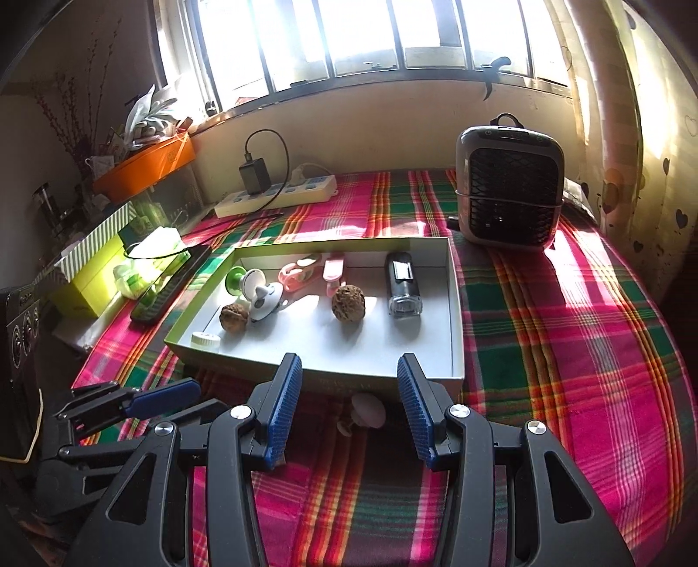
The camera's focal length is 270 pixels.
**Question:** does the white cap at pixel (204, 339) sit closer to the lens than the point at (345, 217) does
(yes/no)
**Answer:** Yes

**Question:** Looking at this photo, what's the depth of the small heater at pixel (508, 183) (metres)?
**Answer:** Roughly 0.207 m

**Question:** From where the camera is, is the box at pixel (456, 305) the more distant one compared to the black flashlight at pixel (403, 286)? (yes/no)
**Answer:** No

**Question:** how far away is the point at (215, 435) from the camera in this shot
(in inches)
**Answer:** Roughly 2.5 in

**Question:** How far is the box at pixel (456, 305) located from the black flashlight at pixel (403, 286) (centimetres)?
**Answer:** Roughly 4.9 cm

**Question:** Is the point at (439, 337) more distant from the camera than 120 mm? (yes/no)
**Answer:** Yes

